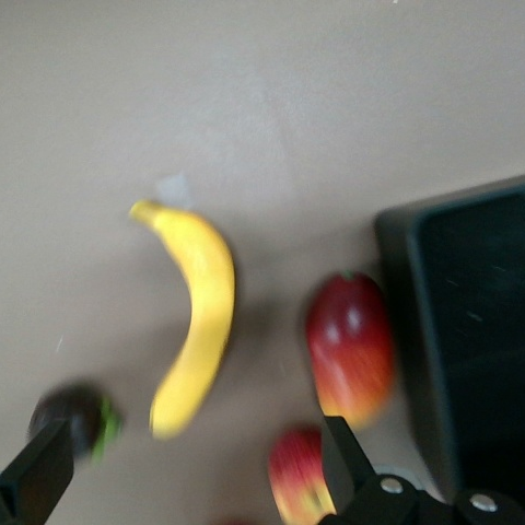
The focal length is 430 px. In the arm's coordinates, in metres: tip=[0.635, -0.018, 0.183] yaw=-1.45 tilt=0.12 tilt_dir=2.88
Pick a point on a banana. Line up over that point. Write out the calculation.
Banana: pixel (196, 317)
Where the gripper would land: (221, 309)
Error right in the picture ≈ -0.020 m
Error up in the picture ≈ -0.008 m
Picture right, in the arm's axes = (cos(yaw), sin(yaw)) = (cos(-1.45), sin(-1.45)) = (0.121, -0.993)
Picture up, in the arm's axes = (-sin(yaw), cos(yaw)) = (0.993, 0.121)
Move = error right × picture right + error up × picture up = -0.020 × (0.121, -0.993) + (-0.008) × (0.993, 0.121) = (-0.010, 0.019) m
Target = tip + move = (0.635, -0.018) + (-0.010, 0.019) = (0.625, 0.001) m
Distance to move = √((-0.010)² + 0.019²) = 0.021 m
Already lined up (within 0.02 m)? 0.021 ≥ 0.02, so no
